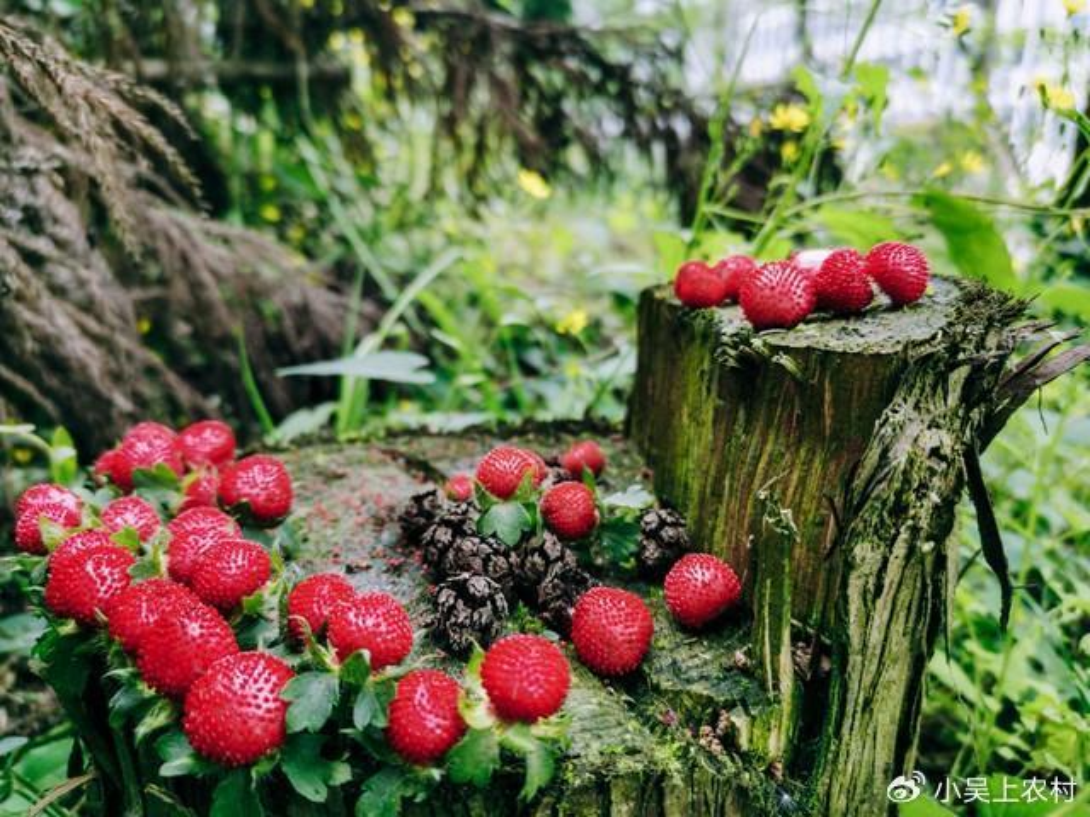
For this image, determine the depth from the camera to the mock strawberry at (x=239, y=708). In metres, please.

Depth: 0.183 m.

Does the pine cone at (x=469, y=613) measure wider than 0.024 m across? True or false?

false

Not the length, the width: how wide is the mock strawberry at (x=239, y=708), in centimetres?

My estimate is 1.6 cm.

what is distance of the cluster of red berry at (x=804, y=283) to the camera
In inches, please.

Roughly 8.7 in from the viewpoint.

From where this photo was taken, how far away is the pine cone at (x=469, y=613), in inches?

I'd say 8.3 in.

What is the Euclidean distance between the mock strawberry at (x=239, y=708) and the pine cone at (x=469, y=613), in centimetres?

4.4 cm or so.

